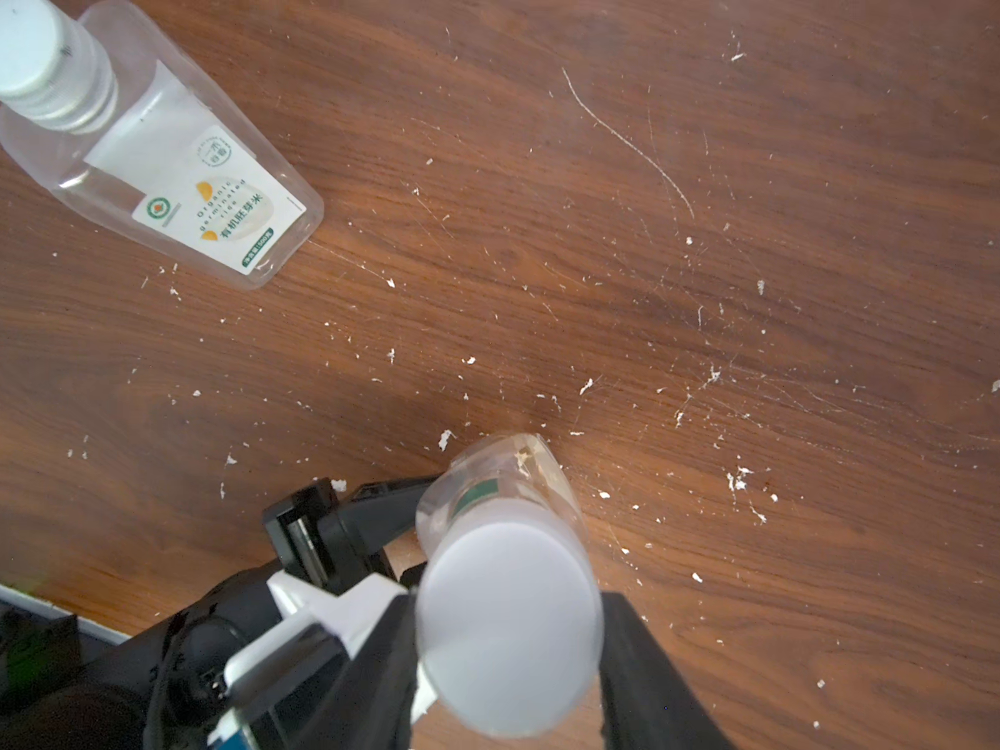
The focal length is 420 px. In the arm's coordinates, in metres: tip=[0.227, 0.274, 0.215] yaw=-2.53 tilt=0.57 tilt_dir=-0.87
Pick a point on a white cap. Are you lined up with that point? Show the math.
White cap: at (509, 605)
Spot straight below the gripper: (492, 617)
Offset right in the image ≈ 0.004 m
Offset up in the image ≈ 0.007 m
Image right, in the arm's axes = (cos(yaw), sin(yaw)) = (cos(-2.53), sin(-2.53)) = (-0.819, -0.574)
Image up, in the arm's axes = (-sin(yaw), cos(yaw)) = (0.574, -0.819)
Move = offset right · image right + offset up · image up = 0.004 · (-0.819, -0.574) + 0.007 · (0.574, -0.819) = (0.001, -0.008) m
Goal = tip + move = (0.227, 0.274) + (0.001, -0.008) = (0.228, 0.266) m
Length of the move = √(0.001² + (-0.008)²) = 0.008 m
Lined up (within 0.02 m)? 0.008 < 0.02, so yes
